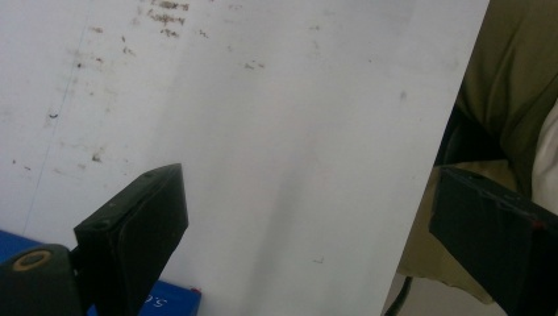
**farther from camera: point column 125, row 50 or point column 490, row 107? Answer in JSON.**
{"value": "point column 490, row 107"}

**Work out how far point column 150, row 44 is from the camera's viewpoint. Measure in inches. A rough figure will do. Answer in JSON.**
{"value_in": 9}

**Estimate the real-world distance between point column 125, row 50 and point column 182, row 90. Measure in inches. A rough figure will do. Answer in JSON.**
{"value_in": 2}

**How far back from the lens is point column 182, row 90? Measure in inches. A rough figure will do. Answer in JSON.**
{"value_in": 9}

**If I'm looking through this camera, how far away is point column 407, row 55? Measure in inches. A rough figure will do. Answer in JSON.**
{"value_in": 9}

